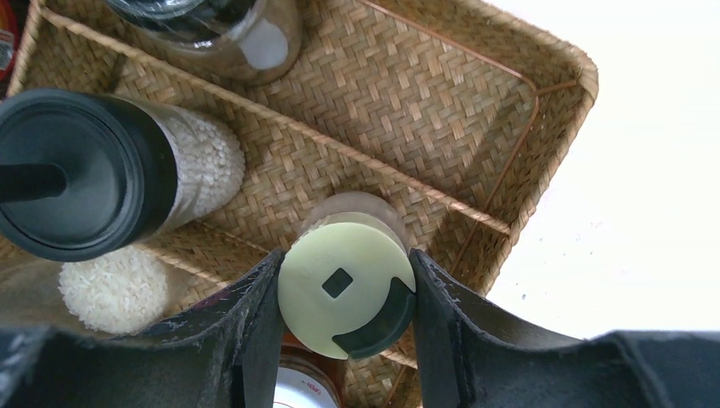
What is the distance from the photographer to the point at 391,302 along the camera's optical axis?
0.401ft

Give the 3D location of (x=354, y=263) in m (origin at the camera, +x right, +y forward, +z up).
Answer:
(-0.002, 0.122, -0.019)

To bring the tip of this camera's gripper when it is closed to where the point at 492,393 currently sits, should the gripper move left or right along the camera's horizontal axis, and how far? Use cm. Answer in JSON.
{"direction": "right", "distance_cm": 2.4}

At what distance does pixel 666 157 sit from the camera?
0.233 m

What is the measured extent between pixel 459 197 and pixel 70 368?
22.4 centimetres

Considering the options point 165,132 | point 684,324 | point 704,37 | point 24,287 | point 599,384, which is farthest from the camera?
point 684,324

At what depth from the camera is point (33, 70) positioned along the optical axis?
17.3 cm

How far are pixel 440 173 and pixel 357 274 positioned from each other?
132 millimetres

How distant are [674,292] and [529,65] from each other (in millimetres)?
188

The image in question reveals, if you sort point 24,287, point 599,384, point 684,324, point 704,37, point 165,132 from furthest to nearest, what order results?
1. point 684,324
2. point 704,37
3. point 24,287
4. point 165,132
5. point 599,384

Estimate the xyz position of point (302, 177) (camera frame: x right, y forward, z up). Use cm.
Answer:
(-3.7, 23.7, 1.9)

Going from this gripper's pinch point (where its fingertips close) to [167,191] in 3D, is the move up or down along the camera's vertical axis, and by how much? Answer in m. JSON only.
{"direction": "up", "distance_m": 0.026}

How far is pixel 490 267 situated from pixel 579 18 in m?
0.163

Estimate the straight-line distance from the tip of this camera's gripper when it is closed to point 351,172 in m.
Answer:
0.097

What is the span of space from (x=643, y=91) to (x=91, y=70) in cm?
33.1

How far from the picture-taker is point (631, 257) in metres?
0.244

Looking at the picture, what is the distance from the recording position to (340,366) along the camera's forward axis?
20.5 centimetres

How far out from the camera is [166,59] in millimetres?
225

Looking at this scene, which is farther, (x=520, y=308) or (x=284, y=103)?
(x=520, y=308)

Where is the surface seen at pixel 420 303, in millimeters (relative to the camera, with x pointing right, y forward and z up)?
(19, 113, -30)

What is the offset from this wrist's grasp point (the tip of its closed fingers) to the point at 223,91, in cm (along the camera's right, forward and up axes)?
(-6.0, 2.2, 7.4)

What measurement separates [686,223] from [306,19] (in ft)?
0.913

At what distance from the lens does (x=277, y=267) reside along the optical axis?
12.2cm

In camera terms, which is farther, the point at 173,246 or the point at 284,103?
the point at 284,103

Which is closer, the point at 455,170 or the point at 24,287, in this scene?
the point at 24,287

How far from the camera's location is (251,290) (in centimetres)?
9.8

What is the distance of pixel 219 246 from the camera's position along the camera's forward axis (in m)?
0.223
